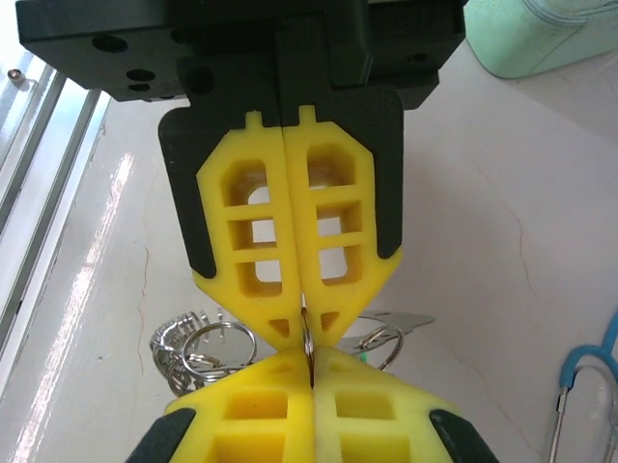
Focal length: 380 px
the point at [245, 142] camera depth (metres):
0.08
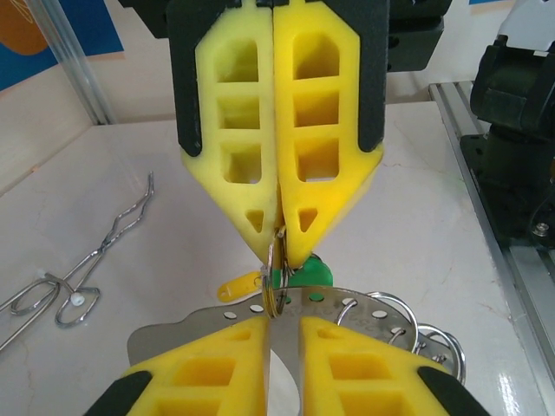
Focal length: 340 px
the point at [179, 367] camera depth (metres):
0.07
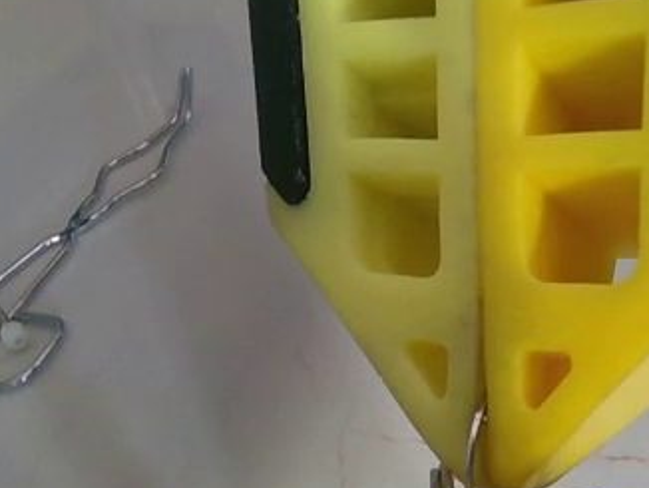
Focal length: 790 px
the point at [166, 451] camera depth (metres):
0.32
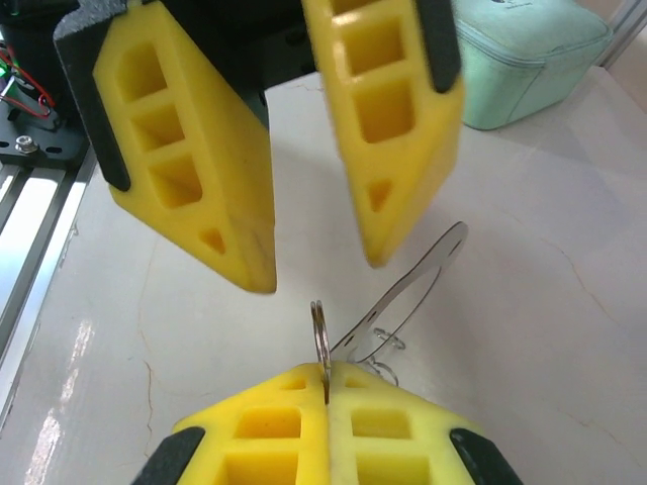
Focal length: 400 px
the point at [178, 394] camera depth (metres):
0.22
